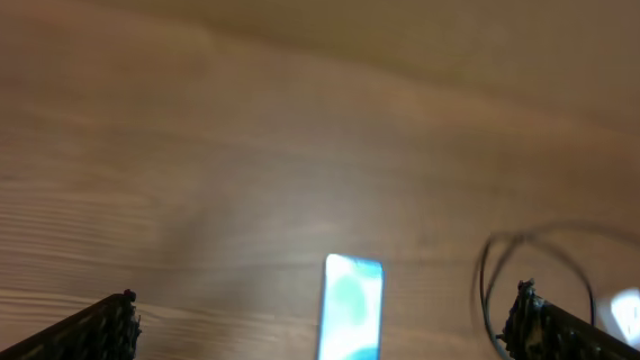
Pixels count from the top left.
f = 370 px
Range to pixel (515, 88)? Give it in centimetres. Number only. 58.7
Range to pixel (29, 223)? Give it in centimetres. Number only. 39.8
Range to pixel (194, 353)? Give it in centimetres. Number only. 40.3
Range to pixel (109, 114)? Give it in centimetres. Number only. 45.3
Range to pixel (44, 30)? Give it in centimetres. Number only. 46.2
